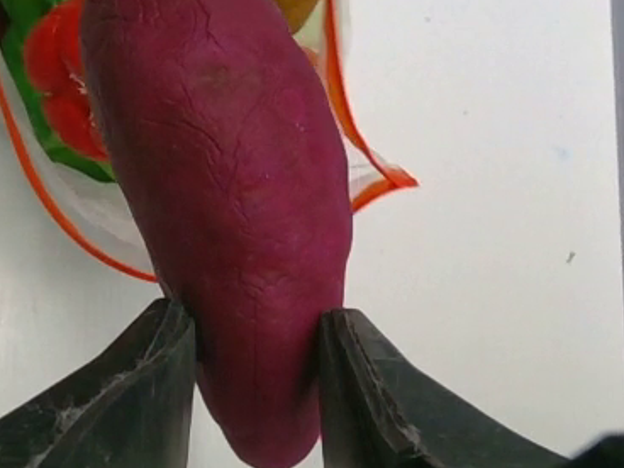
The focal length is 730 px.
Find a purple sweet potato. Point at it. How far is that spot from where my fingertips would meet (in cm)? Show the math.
Where the fingertips would meet: at (256, 315), depth ≈ 14.9 cm
Purple sweet potato: at (228, 161), depth ≈ 13.3 cm
Ahead = object depth - fingertip depth = 13.3 - 14.9 = -1.6 cm
Right of the fingertips ≈ -0.5 cm
Down from the fingertips ≈ -3.0 cm
Straight-line distance = √(ahead² + right² + down²) = √((-1.6)² + (-0.5)² + (-3.0)²) = 3.4 cm
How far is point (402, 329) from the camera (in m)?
0.495
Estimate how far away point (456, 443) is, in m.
0.076
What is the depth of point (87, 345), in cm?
38.2
